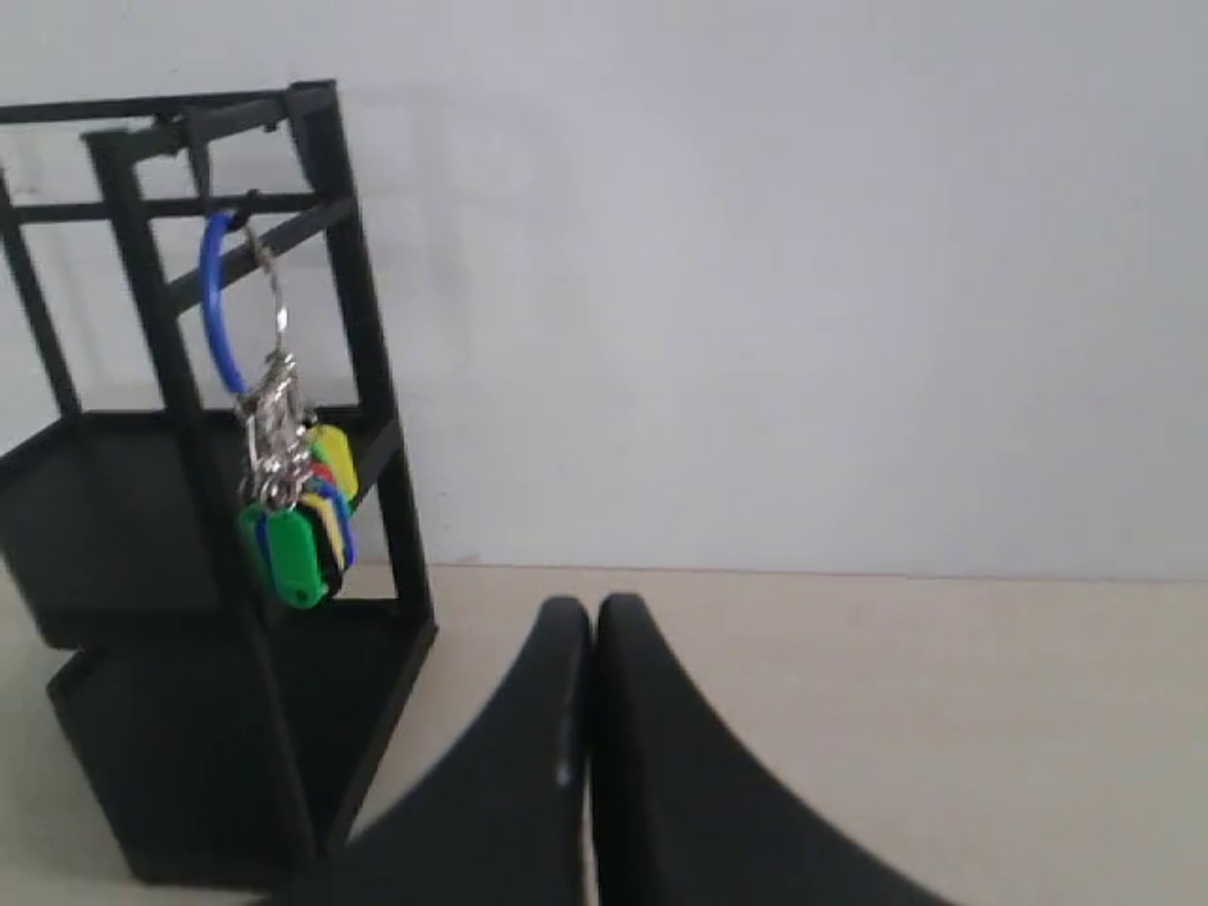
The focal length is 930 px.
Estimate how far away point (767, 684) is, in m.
0.61
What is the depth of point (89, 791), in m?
0.57
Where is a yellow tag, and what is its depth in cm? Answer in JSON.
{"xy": [329, 438], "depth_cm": 46.5}
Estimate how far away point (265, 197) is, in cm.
53.8
